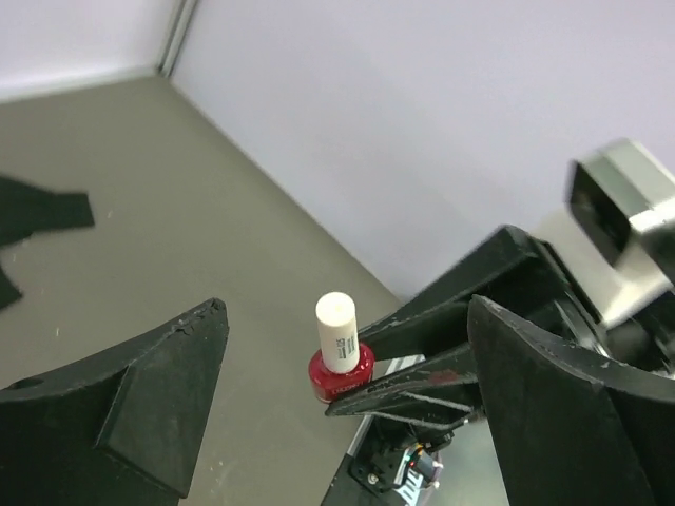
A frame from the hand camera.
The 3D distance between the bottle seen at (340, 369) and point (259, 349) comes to 44.0 cm.
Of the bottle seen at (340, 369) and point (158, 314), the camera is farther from point (158, 314).
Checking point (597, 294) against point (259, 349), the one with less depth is point (597, 294).
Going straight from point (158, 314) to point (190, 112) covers 45.4 cm.
